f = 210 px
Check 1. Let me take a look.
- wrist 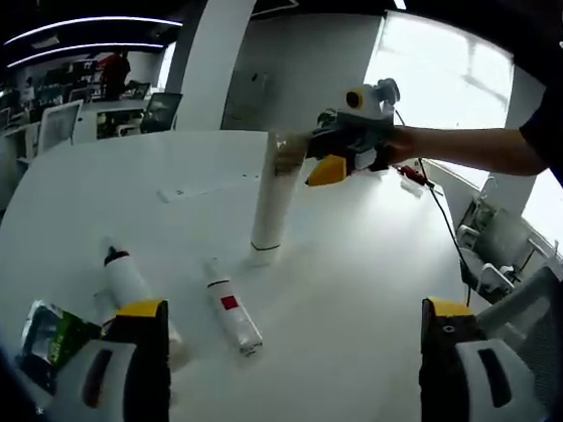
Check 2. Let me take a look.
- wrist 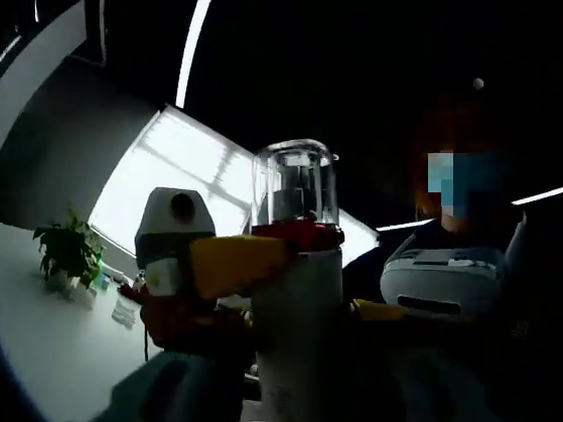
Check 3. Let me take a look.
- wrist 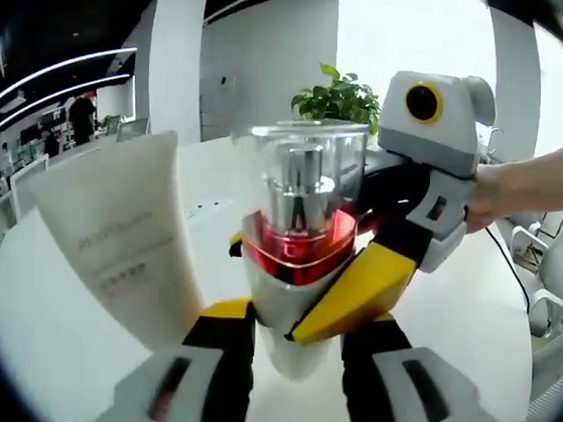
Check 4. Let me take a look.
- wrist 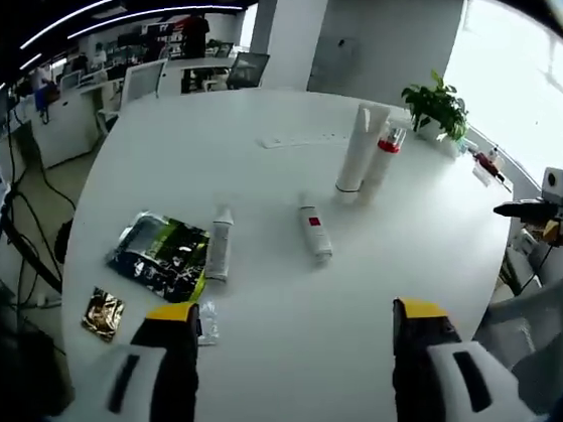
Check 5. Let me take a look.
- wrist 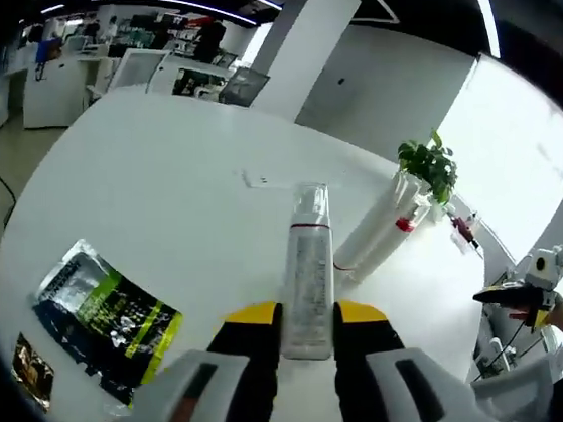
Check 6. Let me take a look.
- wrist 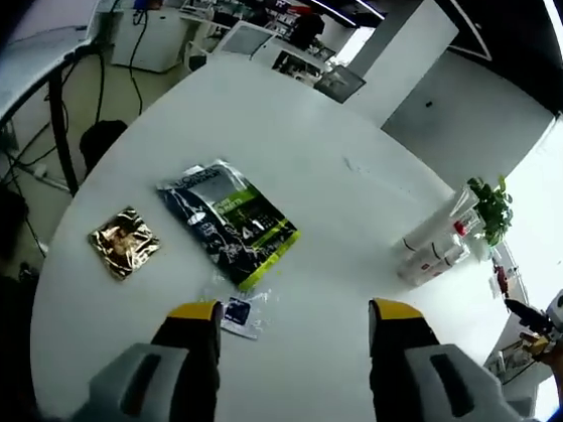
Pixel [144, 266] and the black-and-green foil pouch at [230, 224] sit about 0.11 metres from each other.
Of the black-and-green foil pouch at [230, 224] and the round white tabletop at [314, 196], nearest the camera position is the black-and-green foil pouch.
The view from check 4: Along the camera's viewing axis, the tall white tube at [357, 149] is 0.30 metres out.
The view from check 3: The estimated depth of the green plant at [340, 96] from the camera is 0.70 metres.
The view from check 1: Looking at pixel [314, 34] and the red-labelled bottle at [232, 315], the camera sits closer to the red-labelled bottle at [232, 315].
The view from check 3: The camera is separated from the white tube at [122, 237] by 0.06 metres.
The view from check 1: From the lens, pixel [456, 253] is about 0.46 metres away.
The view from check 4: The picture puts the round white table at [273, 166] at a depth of 0.44 metres.
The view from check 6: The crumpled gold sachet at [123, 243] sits 0.16 metres from the camera.
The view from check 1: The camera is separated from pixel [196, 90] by 2.26 metres.
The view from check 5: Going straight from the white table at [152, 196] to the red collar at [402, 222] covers 0.36 metres.
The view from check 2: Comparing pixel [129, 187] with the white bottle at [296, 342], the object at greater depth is pixel [129, 187].
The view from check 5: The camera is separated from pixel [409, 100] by 2.10 metres.
